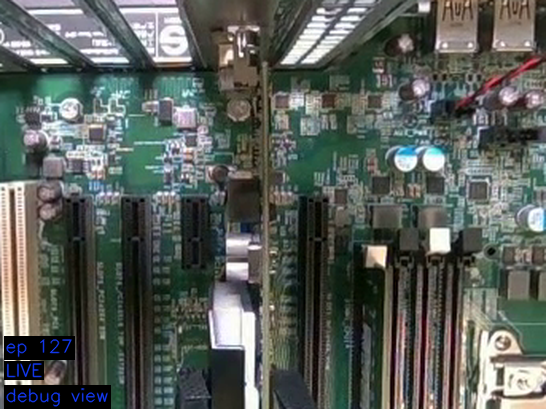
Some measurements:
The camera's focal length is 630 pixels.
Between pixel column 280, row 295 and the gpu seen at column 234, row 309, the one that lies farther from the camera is pixel column 280, row 295.
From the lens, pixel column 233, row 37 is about 15.7 cm away.
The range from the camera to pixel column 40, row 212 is 20.9 cm.
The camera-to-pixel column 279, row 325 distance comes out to 22.2 cm.
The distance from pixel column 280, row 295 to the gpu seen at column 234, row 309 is 7.1 cm.
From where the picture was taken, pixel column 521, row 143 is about 22.6 cm away.
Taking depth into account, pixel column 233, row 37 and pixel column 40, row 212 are 9.8 cm apart.
